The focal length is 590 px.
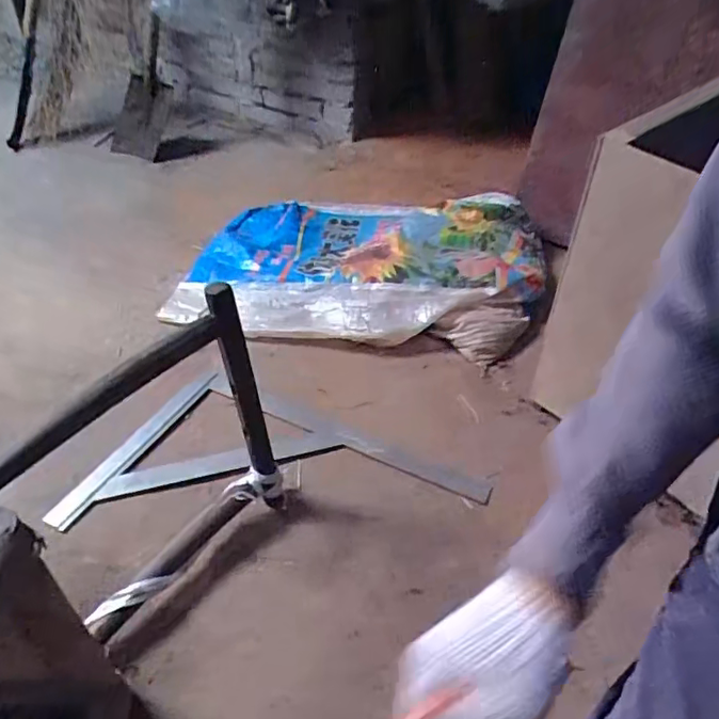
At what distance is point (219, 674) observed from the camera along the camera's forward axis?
2.448 ft

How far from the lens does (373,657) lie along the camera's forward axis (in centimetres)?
78.7

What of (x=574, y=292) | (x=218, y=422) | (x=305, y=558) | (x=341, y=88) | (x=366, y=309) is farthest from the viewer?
(x=341, y=88)

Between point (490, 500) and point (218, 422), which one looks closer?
point (490, 500)

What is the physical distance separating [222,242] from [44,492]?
2.395 ft

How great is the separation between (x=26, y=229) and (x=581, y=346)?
1.278 m

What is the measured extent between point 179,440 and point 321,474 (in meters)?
0.263

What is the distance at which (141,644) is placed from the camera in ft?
2.553

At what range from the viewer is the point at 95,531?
0.905m

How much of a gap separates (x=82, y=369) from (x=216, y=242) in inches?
18.29

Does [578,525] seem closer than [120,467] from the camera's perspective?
Yes

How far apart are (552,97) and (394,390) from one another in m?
0.708

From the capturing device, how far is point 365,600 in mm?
853

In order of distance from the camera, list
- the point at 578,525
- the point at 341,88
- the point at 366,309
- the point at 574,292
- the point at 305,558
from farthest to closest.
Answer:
1. the point at 341,88
2. the point at 366,309
3. the point at 574,292
4. the point at 305,558
5. the point at 578,525

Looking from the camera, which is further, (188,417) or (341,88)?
(341,88)

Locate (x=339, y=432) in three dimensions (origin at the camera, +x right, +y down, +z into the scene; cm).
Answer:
(-3.6, 13.2, 107.4)

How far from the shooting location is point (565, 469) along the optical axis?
426 millimetres

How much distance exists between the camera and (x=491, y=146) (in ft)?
6.219

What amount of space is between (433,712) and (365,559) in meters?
0.550

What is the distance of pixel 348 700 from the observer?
2.447 ft

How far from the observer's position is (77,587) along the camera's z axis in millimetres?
850

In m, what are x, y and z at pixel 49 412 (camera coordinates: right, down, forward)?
(-0.557, 0.095, 1.068)

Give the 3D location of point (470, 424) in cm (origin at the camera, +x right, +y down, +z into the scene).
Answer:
(20.9, 12.1, 111.2)
